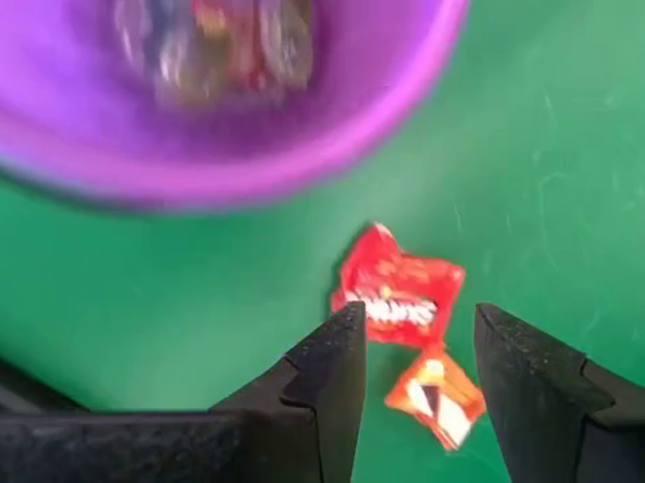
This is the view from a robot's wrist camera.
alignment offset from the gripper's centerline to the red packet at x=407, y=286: right 0.5cm, down 6.0cm
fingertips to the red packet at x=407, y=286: 15.8cm
